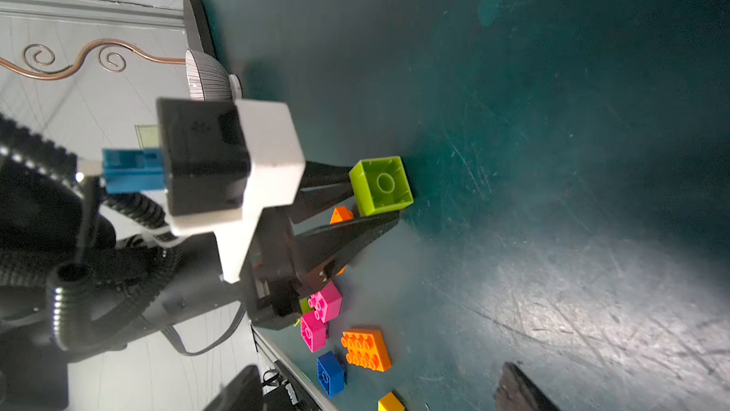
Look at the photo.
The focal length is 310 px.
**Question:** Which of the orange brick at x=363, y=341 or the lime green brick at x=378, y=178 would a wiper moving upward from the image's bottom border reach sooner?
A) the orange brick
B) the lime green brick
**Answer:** A)

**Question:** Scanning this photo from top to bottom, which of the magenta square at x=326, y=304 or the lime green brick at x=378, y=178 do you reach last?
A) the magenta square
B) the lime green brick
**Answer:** A)

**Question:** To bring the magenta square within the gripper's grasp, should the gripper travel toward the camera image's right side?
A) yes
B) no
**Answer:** B)

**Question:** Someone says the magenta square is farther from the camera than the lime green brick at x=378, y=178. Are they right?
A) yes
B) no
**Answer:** A)

